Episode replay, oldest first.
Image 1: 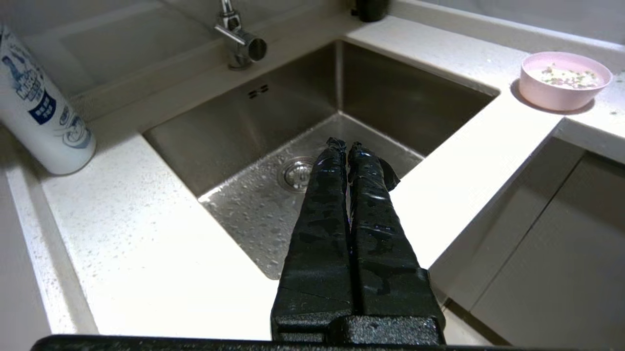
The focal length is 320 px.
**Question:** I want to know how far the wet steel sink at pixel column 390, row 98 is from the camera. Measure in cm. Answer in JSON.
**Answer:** {"answer_cm": 73.5}

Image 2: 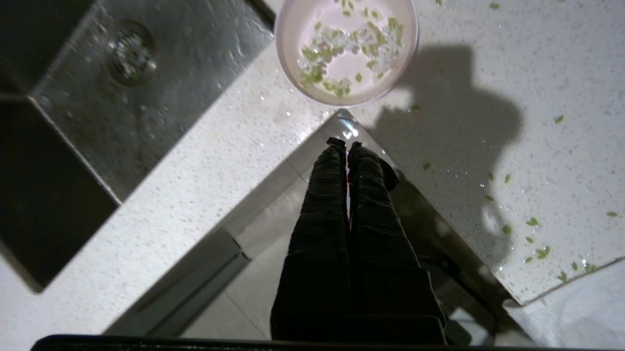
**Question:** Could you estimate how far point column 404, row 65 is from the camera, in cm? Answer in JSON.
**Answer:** {"answer_cm": 27.0}

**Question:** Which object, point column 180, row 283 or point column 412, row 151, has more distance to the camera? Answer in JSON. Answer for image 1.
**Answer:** {"answer": "point column 412, row 151"}

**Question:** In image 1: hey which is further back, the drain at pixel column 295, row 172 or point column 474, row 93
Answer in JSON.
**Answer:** {"answer": "drain at pixel column 295, row 172"}

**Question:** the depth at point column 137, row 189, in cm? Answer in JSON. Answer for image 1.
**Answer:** {"answer_cm": 43.4}

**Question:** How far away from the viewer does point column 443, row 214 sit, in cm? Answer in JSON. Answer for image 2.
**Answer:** {"answer_cm": 31.3}

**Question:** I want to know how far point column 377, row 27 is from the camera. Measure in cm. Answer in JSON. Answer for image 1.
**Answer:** {"answer_cm": 75.7}

